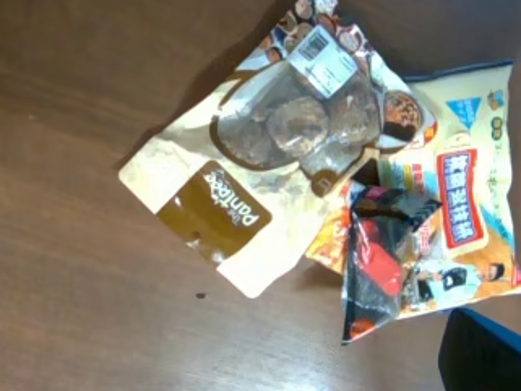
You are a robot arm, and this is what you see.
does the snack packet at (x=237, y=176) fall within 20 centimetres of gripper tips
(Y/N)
N

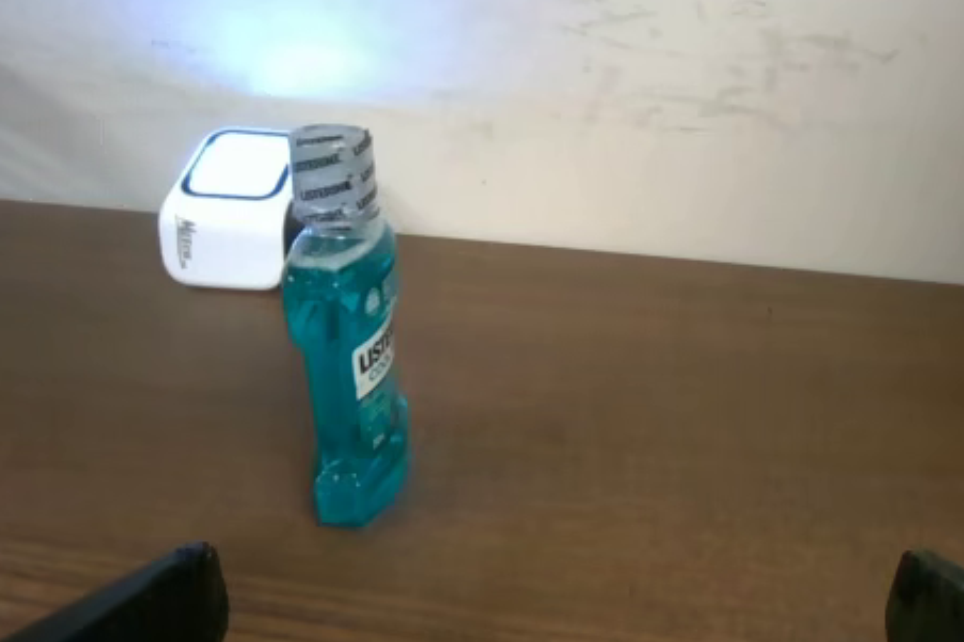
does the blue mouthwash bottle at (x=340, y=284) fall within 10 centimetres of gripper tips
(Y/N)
N

